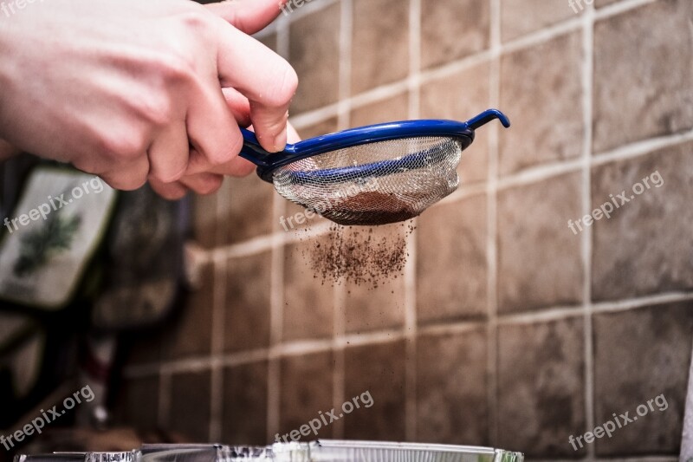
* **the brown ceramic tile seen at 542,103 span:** 0.083 m
